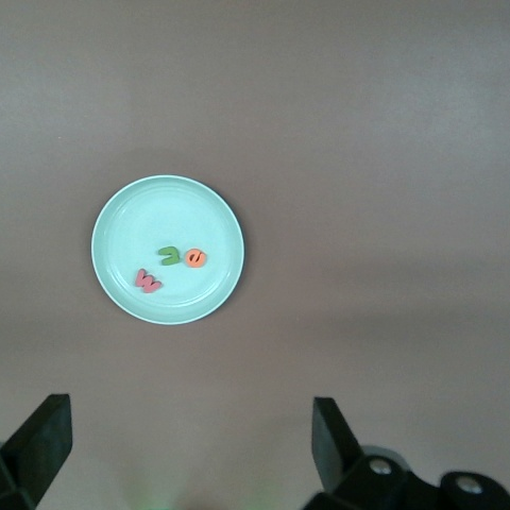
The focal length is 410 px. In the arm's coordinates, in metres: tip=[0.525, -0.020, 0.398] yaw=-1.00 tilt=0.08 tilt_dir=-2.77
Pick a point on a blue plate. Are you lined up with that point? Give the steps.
Blue plate: at (159, 211)
Going straight down, the gripper lands at: (215, 245)
Gap right in the image ≈ -0.073 m
Gap up in the image ≈ 0.046 m
Image right, in the arm's axes = (cos(yaw), sin(yaw)) = (cos(-1.00), sin(-1.00)) = (0.540, -0.841)
Image up, in the arm's axes = (-sin(yaw), cos(yaw)) = (0.841, 0.540)
Move = gap right × image right + gap up × image up = -0.073 × (0.540, -0.841) + 0.046 × (0.841, 0.540) = (-0.001, 0.086) m
New position = tip + move = (0.525, -0.020) + (-0.001, 0.086) = (0.524, 0.066) m
Distance to move = √((-0.001)² + 0.086²) = 0.086 m
Lined up (within 0.02 m)? 0.086 ≥ 0.02, so no
